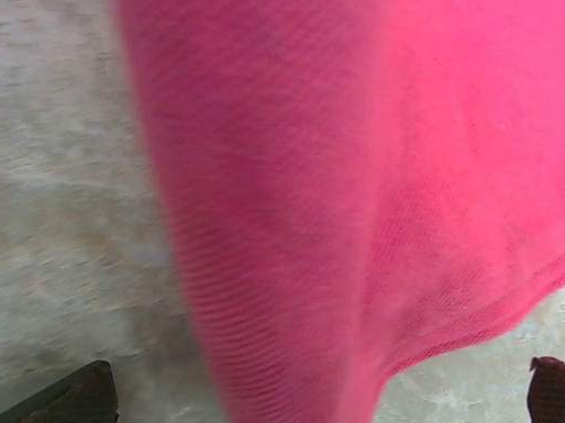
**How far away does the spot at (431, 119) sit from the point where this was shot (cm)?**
From where the picture was taken, the spot at (431, 119) is about 12.0 centimetres away.

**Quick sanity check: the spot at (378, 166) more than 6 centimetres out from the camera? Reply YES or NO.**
YES

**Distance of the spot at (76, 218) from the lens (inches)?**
The camera sees the spot at (76, 218) at a depth of 3.8 inches.

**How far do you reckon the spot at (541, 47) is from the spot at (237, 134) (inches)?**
The distance from the spot at (541, 47) to the spot at (237, 134) is 4.2 inches.

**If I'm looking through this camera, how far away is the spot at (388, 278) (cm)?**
The range from the camera to the spot at (388, 278) is 11.8 centimetres.

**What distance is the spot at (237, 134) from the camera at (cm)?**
The estimated depth of the spot at (237, 134) from the camera is 9.4 centimetres.

